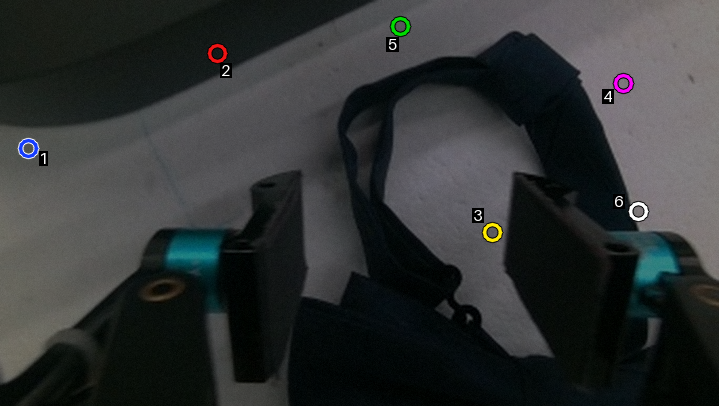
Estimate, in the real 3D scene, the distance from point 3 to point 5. 6.6 centimeters.
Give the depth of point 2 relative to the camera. 11.9 centimeters.
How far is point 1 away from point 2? 6.1 centimeters.
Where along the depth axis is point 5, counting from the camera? 13.3 centimeters.
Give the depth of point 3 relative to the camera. 12.4 centimeters.
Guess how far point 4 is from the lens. 13.1 centimeters.
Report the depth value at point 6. 12.5 centimeters.
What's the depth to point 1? 12.7 centimeters.
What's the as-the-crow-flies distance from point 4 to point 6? 3.8 centimeters.
